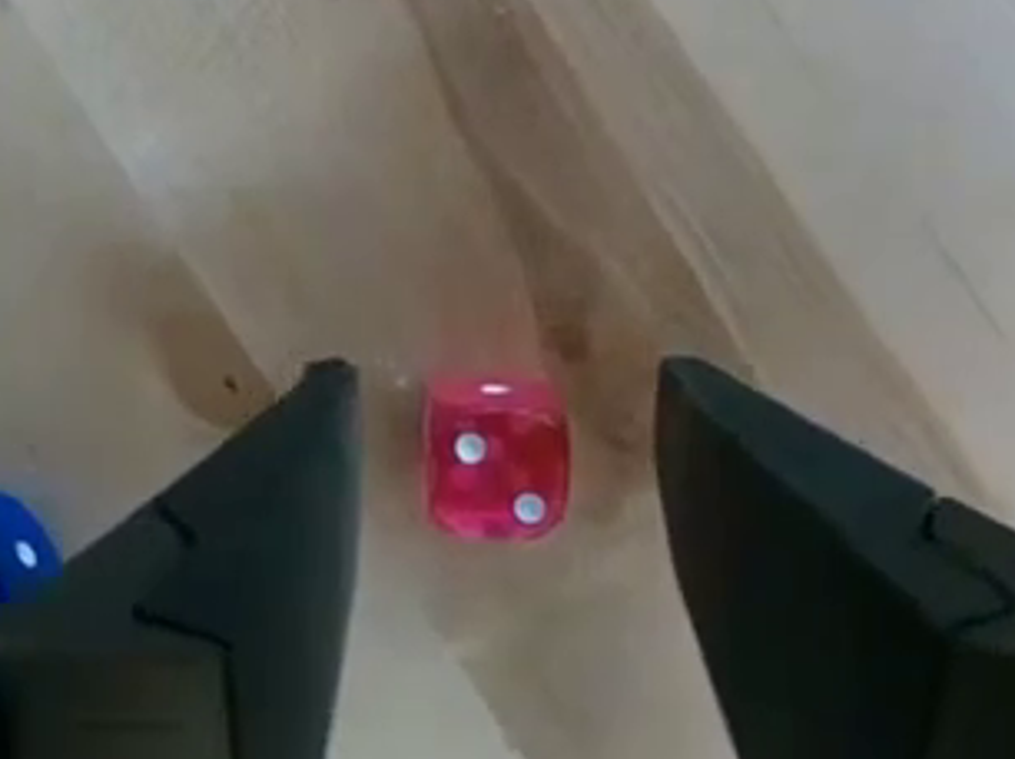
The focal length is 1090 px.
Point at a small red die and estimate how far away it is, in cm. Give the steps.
Position in the image: (502, 462)
Edge pixels: (426, 459), (572, 459)
Span in the image = 572 - 426 = 146 px
True span ≈ 1.4 cm
Distance = focal length * true span / span in the image = 1090 * 1.4 / 146 = 10.5 cm
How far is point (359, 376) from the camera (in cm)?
11.5
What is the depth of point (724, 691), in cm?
9.0
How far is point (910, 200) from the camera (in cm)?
11.5
